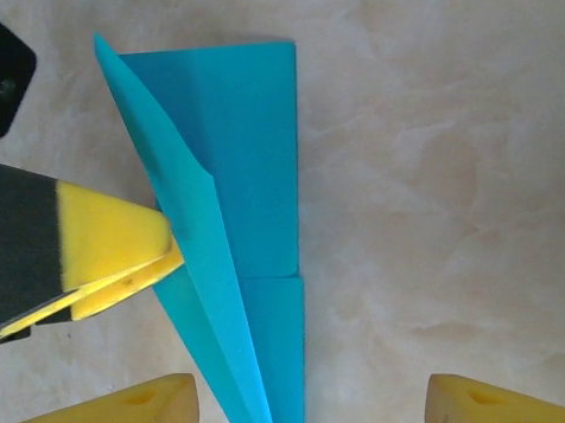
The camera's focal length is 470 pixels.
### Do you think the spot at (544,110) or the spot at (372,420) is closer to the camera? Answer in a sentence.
Of the two, the spot at (544,110) and the spot at (372,420), the one nearest the camera is the spot at (544,110).

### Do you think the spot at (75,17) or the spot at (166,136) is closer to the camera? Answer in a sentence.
Of the two, the spot at (75,17) and the spot at (166,136), the one nearest the camera is the spot at (166,136).

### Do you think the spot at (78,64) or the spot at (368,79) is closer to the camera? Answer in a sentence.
Of the two, the spot at (78,64) and the spot at (368,79), the one nearest the camera is the spot at (368,79).

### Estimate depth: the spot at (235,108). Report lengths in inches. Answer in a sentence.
Relative to the camera, the spot at (235,108) sits at a depth of 8.0 inches.

